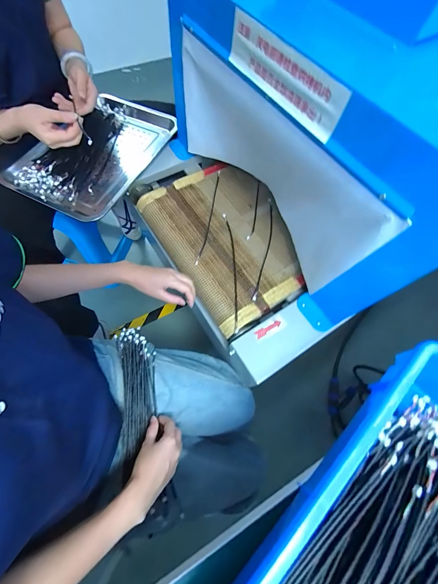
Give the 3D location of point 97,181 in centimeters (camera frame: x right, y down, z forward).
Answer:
(-29.8, -27.3, 61.8)

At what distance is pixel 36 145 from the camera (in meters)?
0.603

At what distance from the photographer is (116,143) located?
0.681 m

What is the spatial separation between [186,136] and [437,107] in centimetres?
51.6

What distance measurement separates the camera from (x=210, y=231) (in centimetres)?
59.2

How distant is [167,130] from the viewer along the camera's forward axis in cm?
68.3

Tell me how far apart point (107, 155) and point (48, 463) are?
663 millimetres

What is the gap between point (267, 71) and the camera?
34.4 cm

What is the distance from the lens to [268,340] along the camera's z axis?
1.627 ft

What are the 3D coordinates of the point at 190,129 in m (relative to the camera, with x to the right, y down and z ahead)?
(-0.070, -0.404, 0.622)

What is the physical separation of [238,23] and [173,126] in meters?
0.368

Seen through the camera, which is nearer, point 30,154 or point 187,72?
point 187,72

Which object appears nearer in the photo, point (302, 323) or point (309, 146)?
point (309, 146)

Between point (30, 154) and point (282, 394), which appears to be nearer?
point (30, 154)

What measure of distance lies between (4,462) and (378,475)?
35.7 centimetres

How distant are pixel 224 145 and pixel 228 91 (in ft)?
0.442

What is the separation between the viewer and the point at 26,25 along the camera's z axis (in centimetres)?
52.0

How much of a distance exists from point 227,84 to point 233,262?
324 mm

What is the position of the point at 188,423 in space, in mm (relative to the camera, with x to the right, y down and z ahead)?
(-57, 247, 506)

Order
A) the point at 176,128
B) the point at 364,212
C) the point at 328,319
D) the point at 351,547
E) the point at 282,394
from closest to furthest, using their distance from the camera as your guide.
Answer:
1. the point at 351,547
2. the point at 364,212
3. the point at 328,319
4. the point at 176,128
5. the point at 282,394

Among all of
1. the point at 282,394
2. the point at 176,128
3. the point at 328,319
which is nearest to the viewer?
the point at 328,319

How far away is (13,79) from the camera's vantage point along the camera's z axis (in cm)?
51.3

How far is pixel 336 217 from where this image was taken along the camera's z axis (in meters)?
0.396
